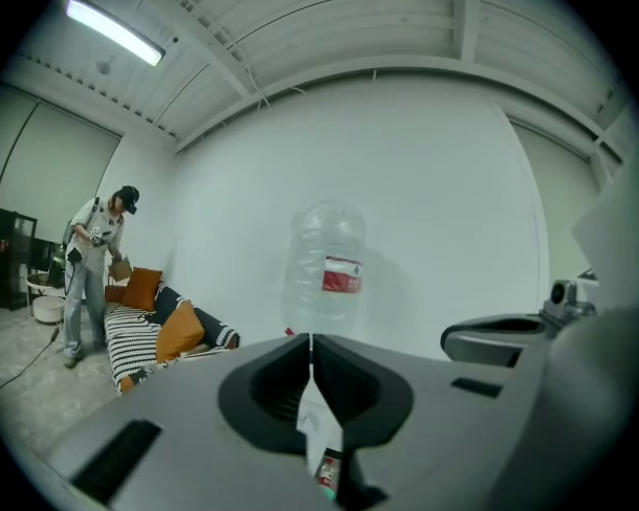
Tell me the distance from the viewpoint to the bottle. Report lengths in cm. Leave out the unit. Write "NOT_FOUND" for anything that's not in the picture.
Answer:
44.6
